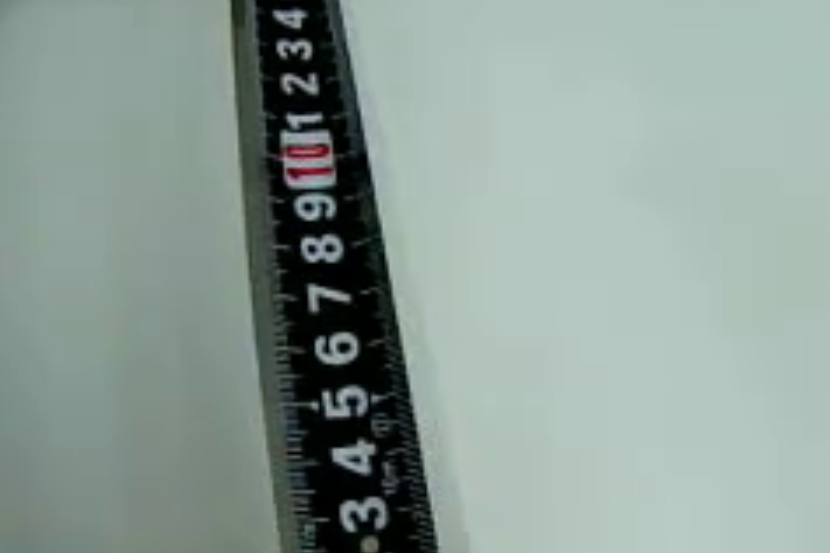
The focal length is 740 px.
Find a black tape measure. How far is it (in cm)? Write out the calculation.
Pixel: (341, 418)
Endpoints: (258, 284), (386, 262)
Size in the image = √((386 − 258)² + (284 − 262)²) = 130 px
True size ≈ 2.3 cm
Depth = focal length × true size / size in the image = 740 × 2.3 / 130 = 13.1 cm
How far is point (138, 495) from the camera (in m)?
0.133
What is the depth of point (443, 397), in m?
0.140
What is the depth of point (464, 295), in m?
0.146
